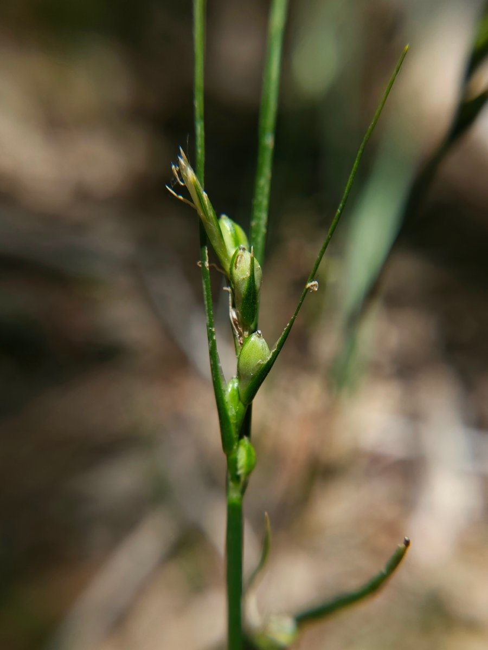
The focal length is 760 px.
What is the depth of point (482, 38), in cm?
5.7
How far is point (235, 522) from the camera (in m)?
0.05
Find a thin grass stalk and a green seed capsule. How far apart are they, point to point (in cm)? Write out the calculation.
Thin grass stalk: at (216, 368), depth: about 4.4 cm
Green seed capsule: at (245, 285), depth: about 4.5 cm
Gap in the image plane: about 0.5 cm
Depth gap = 4.5 - 4.4 = 0.1 cm
Straight-line distance = sqrt(gap in the image plane^2 + depth gap^2) = sqrt(0.5^2 + 0.1^2) = 0.5 cm
